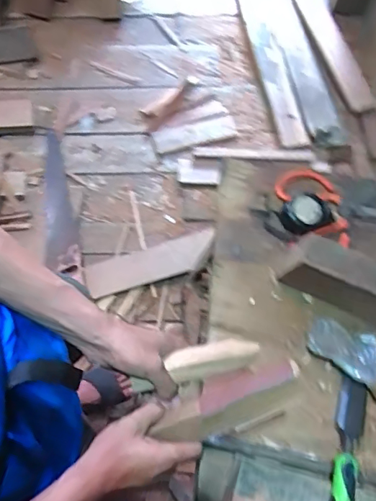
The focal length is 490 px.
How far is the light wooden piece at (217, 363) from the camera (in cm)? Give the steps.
Edges: (165, 369), (260, 349)
Actual span ≈ 10.7 cm
Span in the image = √((260 − 165)² + (369 − 349)²) = 97 px
Depth = focal length × actual span ÷ span in the image = 490 × 10.7 ÷ 97 = 54.1 cm
